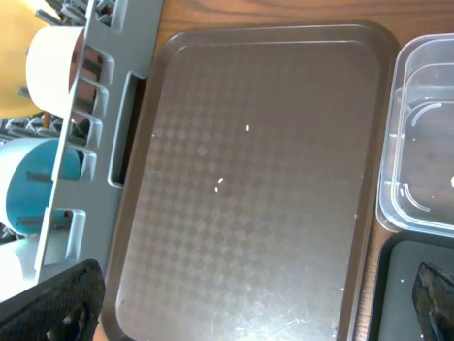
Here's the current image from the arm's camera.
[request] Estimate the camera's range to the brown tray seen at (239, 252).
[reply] about 34.3 cm
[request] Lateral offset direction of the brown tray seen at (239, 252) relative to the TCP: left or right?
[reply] left
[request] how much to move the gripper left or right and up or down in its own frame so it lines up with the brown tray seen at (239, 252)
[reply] left 1.8 cm, down 14.9 cm
